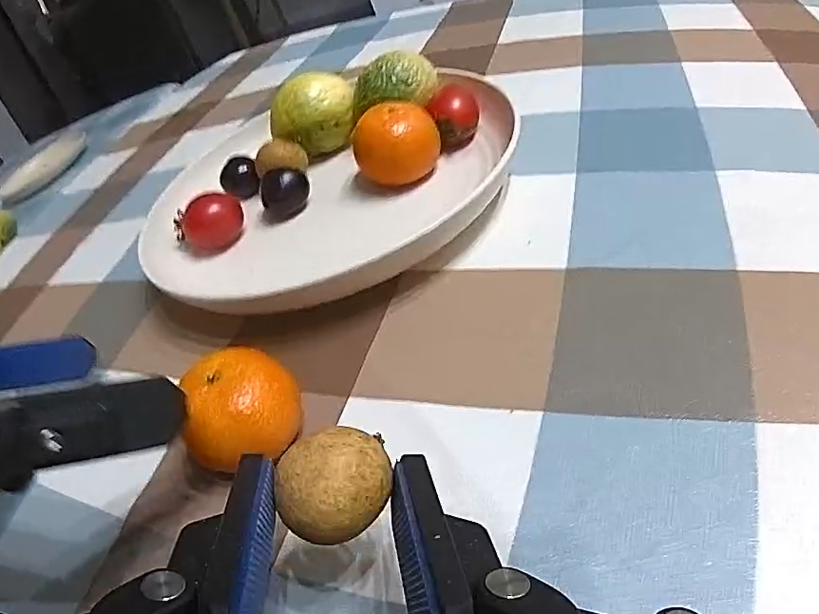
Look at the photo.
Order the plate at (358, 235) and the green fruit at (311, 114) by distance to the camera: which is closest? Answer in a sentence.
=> Out of the plate at (358, 235) and the green fruit at (311, 114), closest to the camera is the plate.
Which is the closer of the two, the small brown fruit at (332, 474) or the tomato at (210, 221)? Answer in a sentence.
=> Depth-wise, of the small brown fruit at (332, 474) and the tomato at (210, 221), the nearer is the small brown fruit.
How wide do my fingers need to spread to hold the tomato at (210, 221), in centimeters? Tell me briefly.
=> The width of the tomato at (210, 221) is 3.6 centimetres.
